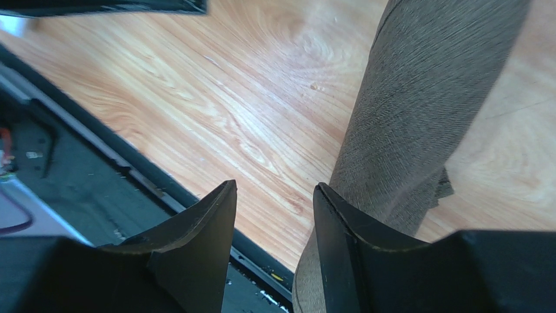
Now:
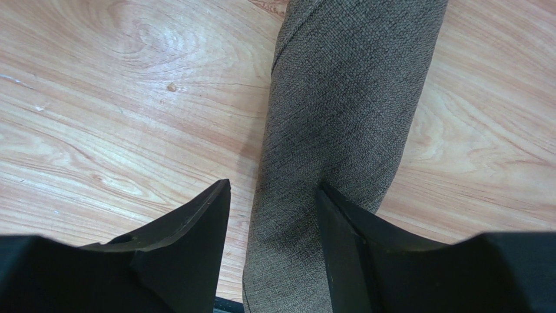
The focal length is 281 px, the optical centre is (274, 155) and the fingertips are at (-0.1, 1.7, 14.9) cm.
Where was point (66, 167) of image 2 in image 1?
[220, 128]
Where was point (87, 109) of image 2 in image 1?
[250, 90]
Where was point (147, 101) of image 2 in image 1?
[292, 92]
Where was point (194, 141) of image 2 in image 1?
[317, 131]
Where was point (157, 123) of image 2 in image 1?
[293, 110]
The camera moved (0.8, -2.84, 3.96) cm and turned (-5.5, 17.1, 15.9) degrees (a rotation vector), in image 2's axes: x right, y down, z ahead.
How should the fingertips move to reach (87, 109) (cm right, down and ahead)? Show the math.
In image 1: (250, 90)
Lens distortion: small
Corrected for the turn = (250, 90) rotated by (5.5, -17.1, -15.9) degrees = (136, 77)
Shift in x = 136 - 87 = 49 px
Pixels from centre = 136 - 274 = -138 px
Depth = (focal length * move right - pixels from centre * move ahead) / shift = (281 * 0.8 - (-138) * 3.96) / 49 = (224.8 - (-546.48)) / 49 = 771.28 / 49 = 15.7 cm
Right of the camera ~ -10.6 cm
Down from the camera ~ -2.6 cm
Offset = (right, down, depth) - fingertips = (-10.6, -2.6, 15.7) - (-0.1, 1.7, 14.9) = (-10.5, -4.3, 0.8) cm
Is that point where the fingertips would close? no
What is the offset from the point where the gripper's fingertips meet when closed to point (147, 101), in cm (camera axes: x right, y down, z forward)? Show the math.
In image 1: (292, 92)
Lens distortion: small
Corrected for the turn = (292, 92) rotated by (5.5, -17.1, -15.9) degrees = (184, 70)
Shift in x = 184 - 147 = 37 px
Pixels from centre = 184 - 274 = -90 px
Depth = (focal length * move right - pixels from centre * move ahead) / shift = (281 * 0.8 - (-90) * 3.96) / 37 = (224.8 - (-356.4)) / 37 = 581.2 / 37 = 15.7 cm
Right of the camera = (x - centre x) * depth / focal length = (147 - 274) * 15.7 / 281 = -7.1 cm
Down from the camera = (y - centre y) * depth / focal length = (101 - 155) * 15.7 / 281 = -3.0 cm
Offset = (right, down, depth) - fingertips = (-7.1, -3.0, 15.7) - (-0.1, 1.7, 14.9) = (-7.0, -4.7, 0.8) cm
Is that point where the fingertips would close? no
